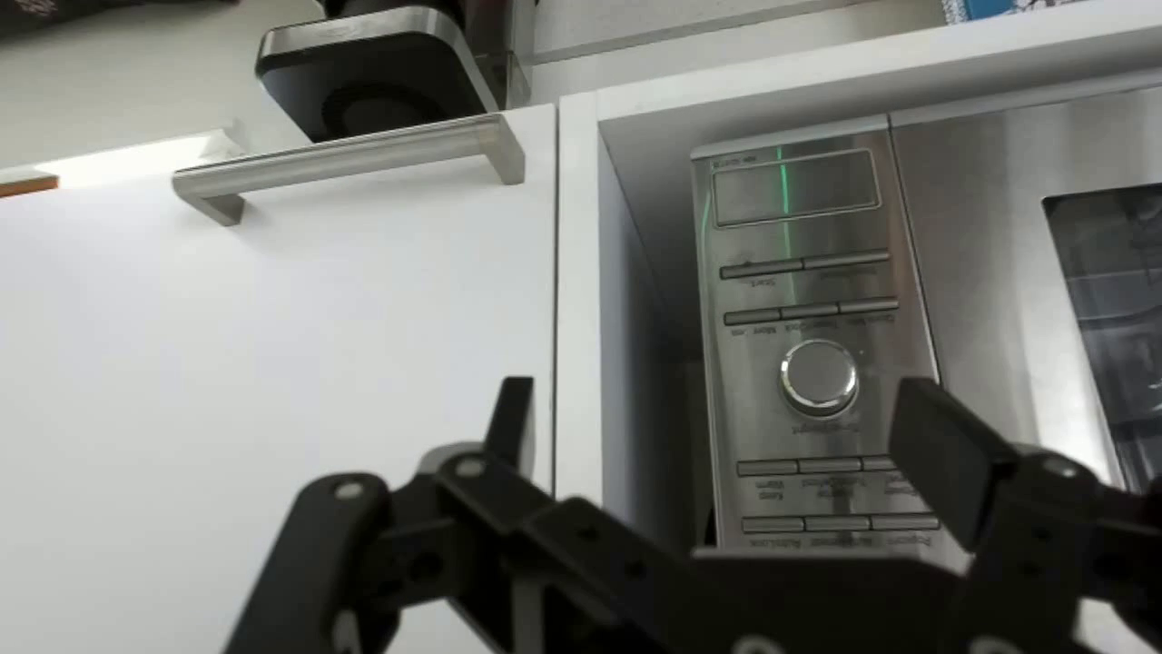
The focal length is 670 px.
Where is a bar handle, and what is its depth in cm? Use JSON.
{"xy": [477, 134], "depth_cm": 29.5}
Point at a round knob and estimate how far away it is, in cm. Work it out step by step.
Position in the image: (817, 371)
Endpoints: (779, 378), (857, 378)
Size in pixels = 857 - 779 = 78 px
True size ≈ 2.8 cm
Distance = focal length * true size / size in pixels = 670 * 2.8 / 78 = 24.1 cm
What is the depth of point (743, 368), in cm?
27.2
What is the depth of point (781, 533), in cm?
24.6
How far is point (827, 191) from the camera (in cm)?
29.1
